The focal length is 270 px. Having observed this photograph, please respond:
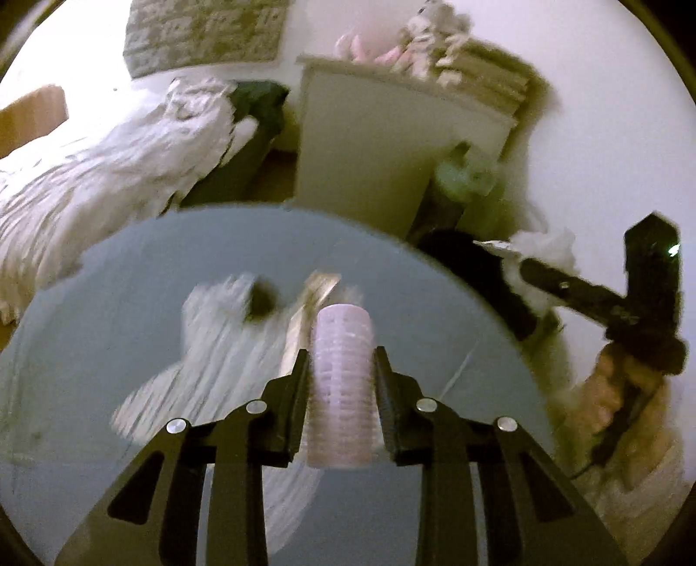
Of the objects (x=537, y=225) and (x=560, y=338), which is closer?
(x=560, y=338)

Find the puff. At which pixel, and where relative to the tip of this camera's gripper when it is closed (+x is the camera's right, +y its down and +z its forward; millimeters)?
(544, 248), offset (158, -68, 35)

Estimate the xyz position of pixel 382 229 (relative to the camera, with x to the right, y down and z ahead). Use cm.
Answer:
(12.2, -19.2, 81.4)

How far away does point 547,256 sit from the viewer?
6.43 inches

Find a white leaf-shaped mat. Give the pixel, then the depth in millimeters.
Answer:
(226, 348), 186 millimeters

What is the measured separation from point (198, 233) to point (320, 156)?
1.569 ft

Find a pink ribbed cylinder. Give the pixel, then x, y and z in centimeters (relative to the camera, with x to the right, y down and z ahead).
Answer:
(342, 383), at (0.0, 3.5, 9.9)

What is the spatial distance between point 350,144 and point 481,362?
1.950ft

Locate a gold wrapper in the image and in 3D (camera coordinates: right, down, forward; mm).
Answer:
(316, 290), at (-23, -1, 236)

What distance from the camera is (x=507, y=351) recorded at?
23.6 cm

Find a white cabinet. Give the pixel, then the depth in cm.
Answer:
(374,144), 60.7 cm

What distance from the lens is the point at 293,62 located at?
1.211m

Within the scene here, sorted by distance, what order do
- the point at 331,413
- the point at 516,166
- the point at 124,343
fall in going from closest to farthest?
the point at 331,413 → the point at 124,343 → the point at 516,166

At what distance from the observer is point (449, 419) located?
72mm

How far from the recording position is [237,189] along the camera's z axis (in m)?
0.960

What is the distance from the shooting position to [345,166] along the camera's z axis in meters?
0.653

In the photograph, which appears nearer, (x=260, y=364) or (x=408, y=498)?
(x=408, y=498)

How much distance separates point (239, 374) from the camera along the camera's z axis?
17.5 cm

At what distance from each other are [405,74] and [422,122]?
0.453ft

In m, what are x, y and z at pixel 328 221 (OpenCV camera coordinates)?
(-0.017, -0.085, 0.317)

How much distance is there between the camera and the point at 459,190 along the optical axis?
514mm

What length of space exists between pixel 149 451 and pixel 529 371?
30.7 cm

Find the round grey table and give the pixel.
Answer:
(109, 279)
